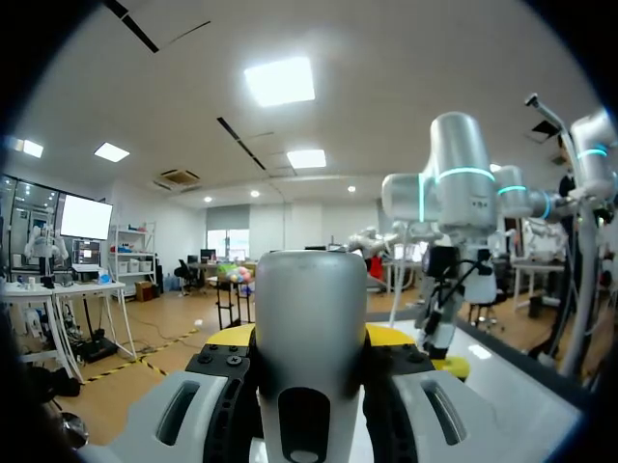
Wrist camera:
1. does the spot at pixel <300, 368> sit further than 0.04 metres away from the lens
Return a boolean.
True
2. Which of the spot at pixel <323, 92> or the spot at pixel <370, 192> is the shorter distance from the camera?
The spot at pixel <323, 92>.
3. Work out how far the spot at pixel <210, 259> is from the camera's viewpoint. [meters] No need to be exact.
5.1 metres.
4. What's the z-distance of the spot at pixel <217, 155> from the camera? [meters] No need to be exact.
2.9 metres.
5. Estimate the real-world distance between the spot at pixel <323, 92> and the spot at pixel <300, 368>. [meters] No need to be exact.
2.3 metres.
